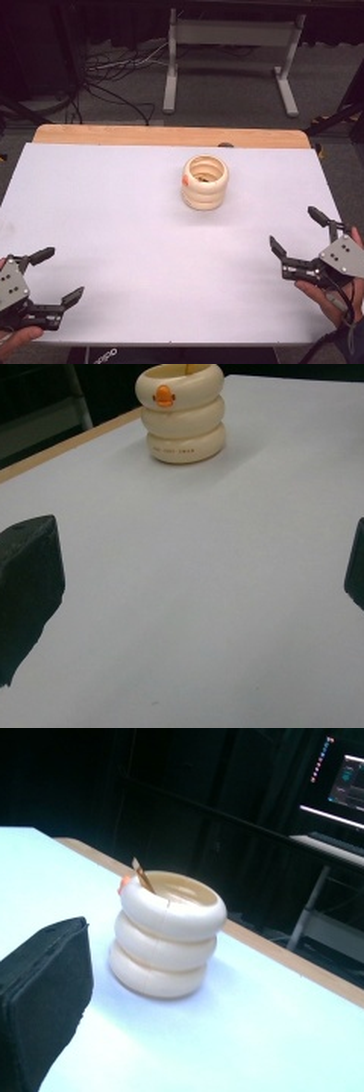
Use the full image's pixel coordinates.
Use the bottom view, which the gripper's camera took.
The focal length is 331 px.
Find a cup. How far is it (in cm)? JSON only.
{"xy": [165, 934], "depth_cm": 28.5}
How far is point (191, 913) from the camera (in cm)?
28.5
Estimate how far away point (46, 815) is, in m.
1.48
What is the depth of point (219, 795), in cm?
159.2
